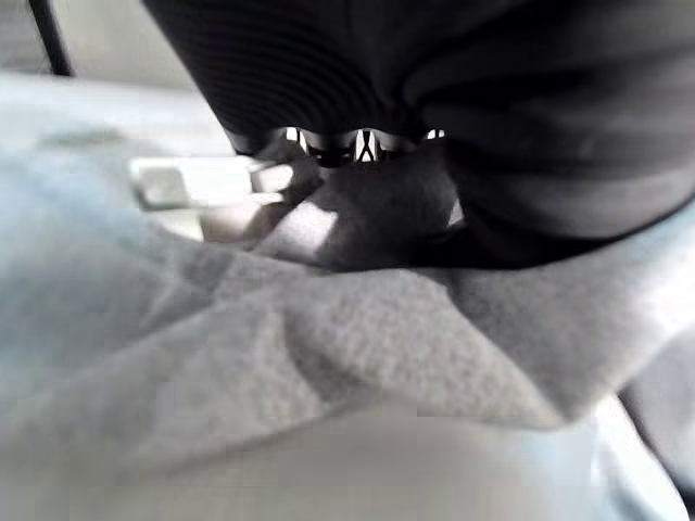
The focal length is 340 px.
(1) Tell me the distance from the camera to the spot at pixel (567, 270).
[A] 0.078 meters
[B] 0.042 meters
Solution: A
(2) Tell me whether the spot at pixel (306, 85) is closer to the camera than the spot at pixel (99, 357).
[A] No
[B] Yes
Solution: B
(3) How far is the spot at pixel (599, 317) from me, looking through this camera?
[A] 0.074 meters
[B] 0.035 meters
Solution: A
